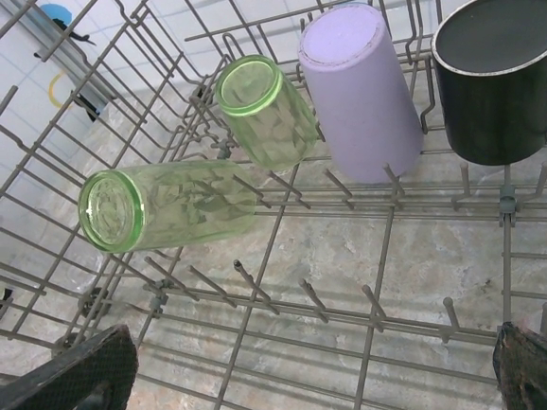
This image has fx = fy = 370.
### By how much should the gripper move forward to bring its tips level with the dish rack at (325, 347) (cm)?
13.6 cm

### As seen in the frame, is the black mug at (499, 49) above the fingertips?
Yes

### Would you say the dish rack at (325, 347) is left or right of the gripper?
Right

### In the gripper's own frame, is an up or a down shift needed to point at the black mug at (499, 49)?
Up

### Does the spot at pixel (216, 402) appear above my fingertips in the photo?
No

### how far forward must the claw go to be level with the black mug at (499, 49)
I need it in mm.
178 mm

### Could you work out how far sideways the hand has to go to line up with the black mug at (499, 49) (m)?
0.115 m to the right

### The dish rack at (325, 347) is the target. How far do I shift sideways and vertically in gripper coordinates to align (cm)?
1.0 cm to the right, 14.5 cm down

